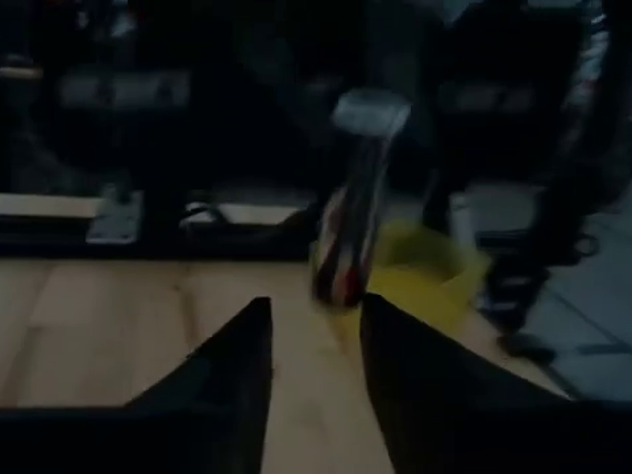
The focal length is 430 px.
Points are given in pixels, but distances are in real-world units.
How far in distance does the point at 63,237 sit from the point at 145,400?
0.47 meters

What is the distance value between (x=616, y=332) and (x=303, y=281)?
235.3cm

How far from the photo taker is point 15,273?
39.9 centimetres

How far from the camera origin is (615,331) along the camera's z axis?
2.26 metres

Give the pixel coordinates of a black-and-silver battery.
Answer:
[354, 225]

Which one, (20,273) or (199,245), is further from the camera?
(199,245)

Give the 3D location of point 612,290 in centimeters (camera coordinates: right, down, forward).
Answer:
(178.7, 32.3, 272.2)

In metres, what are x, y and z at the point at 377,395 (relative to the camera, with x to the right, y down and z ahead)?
(0.013, 0.034, 0.092)

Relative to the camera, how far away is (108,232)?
46.5cm

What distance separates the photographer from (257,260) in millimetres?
522

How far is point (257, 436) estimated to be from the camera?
0.08 meters

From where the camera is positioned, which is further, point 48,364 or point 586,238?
point 586,238

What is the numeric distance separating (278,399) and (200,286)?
169 millimetres

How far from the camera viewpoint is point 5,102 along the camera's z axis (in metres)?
1.26

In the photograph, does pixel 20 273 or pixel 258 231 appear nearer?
pixel 20 273

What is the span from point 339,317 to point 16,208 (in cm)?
41.9

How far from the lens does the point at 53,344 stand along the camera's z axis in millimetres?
327

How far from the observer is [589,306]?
247.1cm
